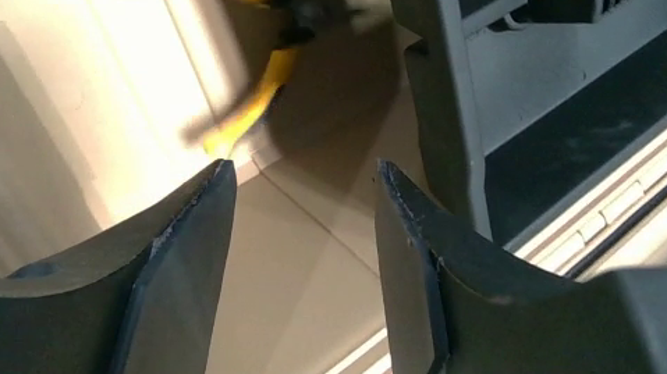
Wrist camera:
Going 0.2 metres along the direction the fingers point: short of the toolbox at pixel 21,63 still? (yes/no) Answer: no
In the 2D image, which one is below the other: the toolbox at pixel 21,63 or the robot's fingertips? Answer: the robot's fingertips
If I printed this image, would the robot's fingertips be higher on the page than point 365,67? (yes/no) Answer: no
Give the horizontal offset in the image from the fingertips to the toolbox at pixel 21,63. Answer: 0.146 metres to the left
